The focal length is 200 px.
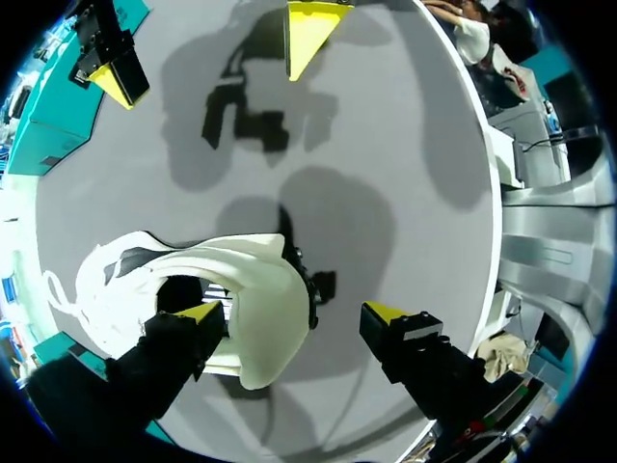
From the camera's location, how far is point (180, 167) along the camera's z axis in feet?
0.579

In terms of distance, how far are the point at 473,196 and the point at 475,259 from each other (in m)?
0.087

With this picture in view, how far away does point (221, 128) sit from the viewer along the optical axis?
0.176 metres

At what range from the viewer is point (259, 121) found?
0.583 ft

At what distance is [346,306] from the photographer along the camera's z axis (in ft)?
0.639

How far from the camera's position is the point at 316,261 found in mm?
190

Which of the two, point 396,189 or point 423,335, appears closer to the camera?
point 423,335

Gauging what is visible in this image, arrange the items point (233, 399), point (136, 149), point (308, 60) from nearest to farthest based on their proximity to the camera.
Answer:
point (308, 60) < point (136, 149) < point (233, 399)

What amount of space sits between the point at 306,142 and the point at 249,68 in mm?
118

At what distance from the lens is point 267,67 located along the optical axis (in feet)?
0.565

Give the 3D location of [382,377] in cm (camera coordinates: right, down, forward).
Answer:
(10.8, 19.7, 20.6)

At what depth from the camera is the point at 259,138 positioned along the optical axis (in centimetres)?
17.9

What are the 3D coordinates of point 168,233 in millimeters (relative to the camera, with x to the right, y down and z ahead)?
(-139, 3, 180)

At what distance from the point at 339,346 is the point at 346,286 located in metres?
0.073

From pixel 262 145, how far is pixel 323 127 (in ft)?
0.202

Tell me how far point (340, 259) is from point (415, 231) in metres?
0.089

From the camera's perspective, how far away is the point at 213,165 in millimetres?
179

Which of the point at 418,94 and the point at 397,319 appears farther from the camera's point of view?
the point at 418,94

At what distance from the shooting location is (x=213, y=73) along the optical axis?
16.9cm

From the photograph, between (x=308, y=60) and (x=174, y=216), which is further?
(x=174, y=216)

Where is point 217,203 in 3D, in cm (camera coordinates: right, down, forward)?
(-8.0, -2.6, 18.1)

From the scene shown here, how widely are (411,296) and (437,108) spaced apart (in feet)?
0.785

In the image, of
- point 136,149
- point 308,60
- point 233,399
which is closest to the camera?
point 308,60
